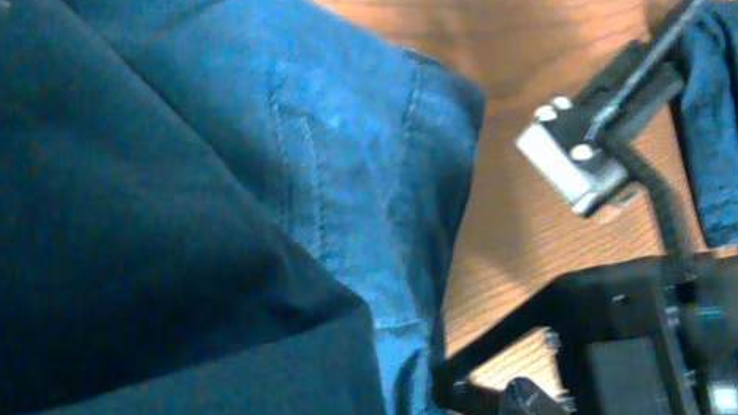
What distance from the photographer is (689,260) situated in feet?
0.47

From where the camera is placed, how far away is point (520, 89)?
1.034ft

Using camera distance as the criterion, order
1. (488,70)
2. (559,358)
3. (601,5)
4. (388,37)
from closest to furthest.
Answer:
(559,358), (388,37), (488,70), (601,5)

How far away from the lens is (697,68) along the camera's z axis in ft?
1.37

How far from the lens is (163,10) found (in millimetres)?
158

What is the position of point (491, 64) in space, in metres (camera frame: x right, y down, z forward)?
(0.073, -0.085, 0.303)

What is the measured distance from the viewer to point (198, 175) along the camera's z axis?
0.476 feet

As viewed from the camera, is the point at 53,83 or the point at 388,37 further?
the point at 388,37

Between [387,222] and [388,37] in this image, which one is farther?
[388,37]

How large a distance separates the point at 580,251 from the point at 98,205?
280mm

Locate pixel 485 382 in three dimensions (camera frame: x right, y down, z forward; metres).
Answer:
(0.059, 0.088, 0.253)

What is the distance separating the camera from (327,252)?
170mm

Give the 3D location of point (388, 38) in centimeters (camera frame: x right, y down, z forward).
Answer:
(1.0, -8.4, 25.8)

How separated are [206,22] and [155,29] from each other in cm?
1.4

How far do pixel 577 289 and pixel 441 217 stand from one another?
7.7 centimetres

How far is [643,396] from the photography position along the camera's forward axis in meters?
0.13

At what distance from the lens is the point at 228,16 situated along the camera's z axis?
0.16 m

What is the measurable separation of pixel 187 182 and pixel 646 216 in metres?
0.36

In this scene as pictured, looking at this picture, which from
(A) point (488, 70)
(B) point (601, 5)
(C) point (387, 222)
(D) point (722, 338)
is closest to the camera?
(D) point (722, 338)

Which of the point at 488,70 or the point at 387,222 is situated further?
the point at 488,70

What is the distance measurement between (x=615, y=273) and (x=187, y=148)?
12.4 centimetres

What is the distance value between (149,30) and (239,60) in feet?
0.09

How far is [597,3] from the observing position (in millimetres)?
397
